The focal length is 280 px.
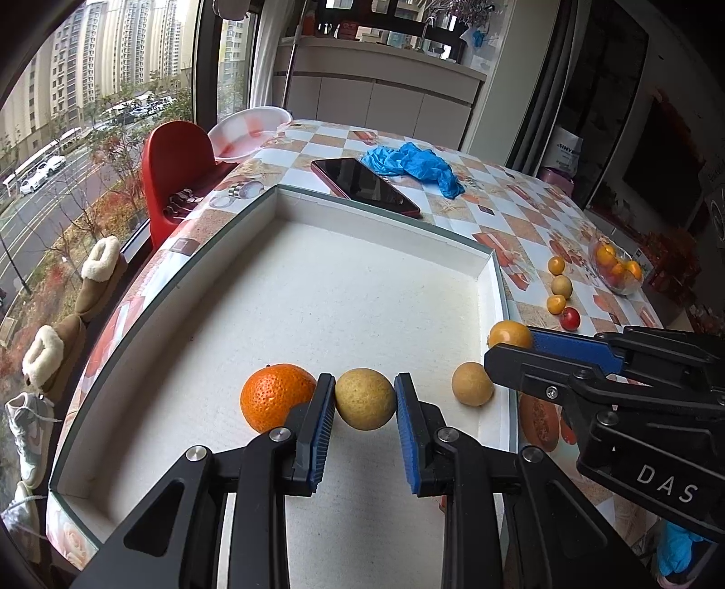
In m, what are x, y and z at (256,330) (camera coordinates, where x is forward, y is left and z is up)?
(0.166, 0.069, -0.013)

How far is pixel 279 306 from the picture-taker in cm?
18.3

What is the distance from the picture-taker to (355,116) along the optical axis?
131.1 cm

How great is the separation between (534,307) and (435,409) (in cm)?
20.6

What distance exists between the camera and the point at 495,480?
0.206 ft

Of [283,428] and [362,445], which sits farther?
[362,445]

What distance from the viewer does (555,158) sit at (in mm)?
1270

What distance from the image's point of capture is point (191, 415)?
122mm

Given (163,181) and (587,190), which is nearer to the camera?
(163,181)

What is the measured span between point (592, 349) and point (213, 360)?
200mm

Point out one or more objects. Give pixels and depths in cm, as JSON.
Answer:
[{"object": "orange", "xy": [277, 401], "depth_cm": 10.6}, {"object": "tan fruit", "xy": [365, 398], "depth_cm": 10.4}, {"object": "white tray", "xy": [317, 295], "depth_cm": 19.6}]

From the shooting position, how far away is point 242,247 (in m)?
0.21

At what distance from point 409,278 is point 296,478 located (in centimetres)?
18.6

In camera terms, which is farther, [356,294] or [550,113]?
[550,113]

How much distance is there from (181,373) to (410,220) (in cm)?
21.2

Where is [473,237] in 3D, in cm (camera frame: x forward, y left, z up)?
(29.9, -12.4, 8.3)

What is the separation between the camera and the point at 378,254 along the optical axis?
0.792ft

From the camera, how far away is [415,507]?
11.5 cm
